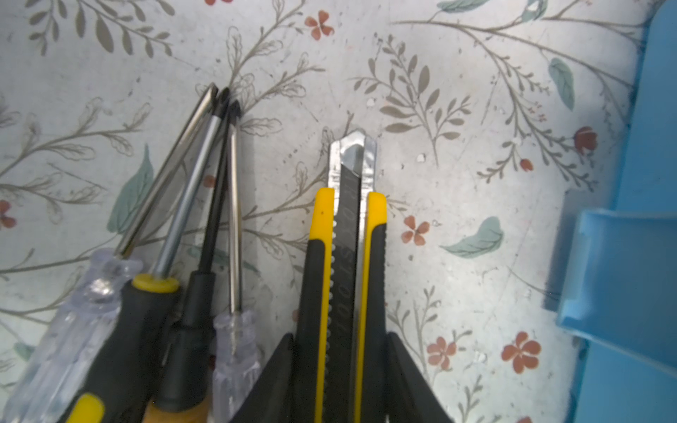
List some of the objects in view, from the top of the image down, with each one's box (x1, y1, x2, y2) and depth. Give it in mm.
1. yellow black screwdriver: [59, 89, 228, 423]; 78 mm
2. clear handle screwdriver: [213, 102, 261, 423]; 86 mm

